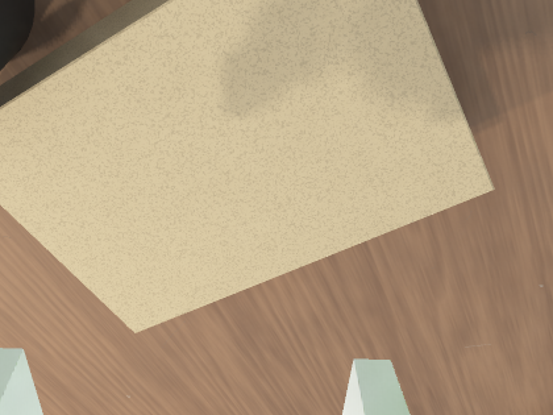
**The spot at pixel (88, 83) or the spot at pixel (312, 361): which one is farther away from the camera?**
The spot at pixel (312, 361).

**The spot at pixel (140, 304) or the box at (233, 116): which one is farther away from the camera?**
The spot at pixel (140, 304).

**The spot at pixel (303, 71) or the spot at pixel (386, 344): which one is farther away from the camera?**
The spot at pixel (386, 344).

